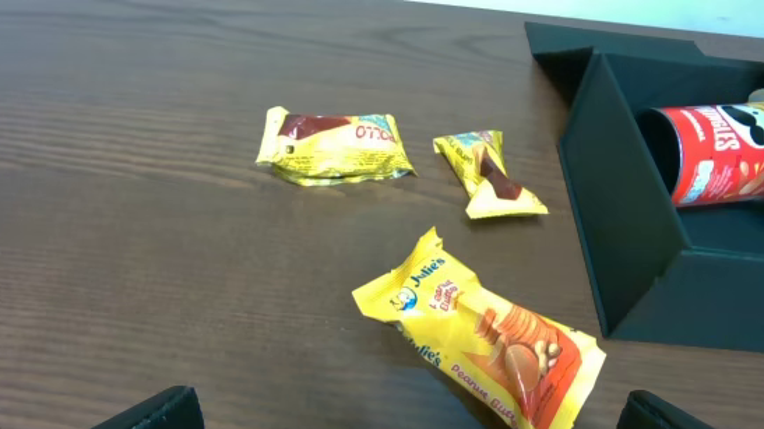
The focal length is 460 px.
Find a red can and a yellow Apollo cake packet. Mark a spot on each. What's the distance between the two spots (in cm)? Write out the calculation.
Red can: at (718, 144), depth ≈ 27.1 cm
Yellow Apollo cake packet: at (321, 148), depth ≈ 29.9 cm
Gap across the image ≈ 24.4 cm
Depth gap = 29.9 - 27.1 = 2.8 cm
Distance = √(gap across the image² + depth gap²) = √(24.4² + 2.8²) = 24.6 cm
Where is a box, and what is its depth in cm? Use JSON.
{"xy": [718, 277], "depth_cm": 20.3}
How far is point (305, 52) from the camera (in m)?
0.44
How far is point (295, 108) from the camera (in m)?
0.38
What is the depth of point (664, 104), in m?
0.33
